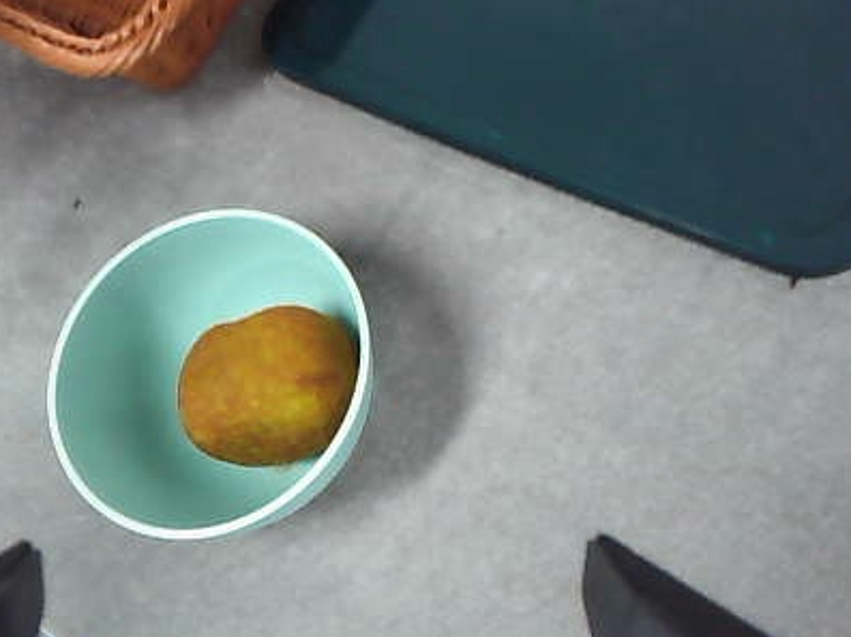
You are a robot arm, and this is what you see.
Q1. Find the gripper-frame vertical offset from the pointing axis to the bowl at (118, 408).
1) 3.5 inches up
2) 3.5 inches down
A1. 2

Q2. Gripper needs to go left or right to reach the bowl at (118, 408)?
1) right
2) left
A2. 2

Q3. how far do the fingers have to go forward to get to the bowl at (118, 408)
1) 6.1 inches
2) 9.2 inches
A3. 2

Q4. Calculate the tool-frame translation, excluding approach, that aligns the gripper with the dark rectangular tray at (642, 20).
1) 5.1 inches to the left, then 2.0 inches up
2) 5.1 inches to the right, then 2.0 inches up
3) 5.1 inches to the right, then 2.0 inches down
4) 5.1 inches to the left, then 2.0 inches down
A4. 2

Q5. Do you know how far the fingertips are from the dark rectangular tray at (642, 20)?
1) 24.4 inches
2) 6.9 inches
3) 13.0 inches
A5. 3

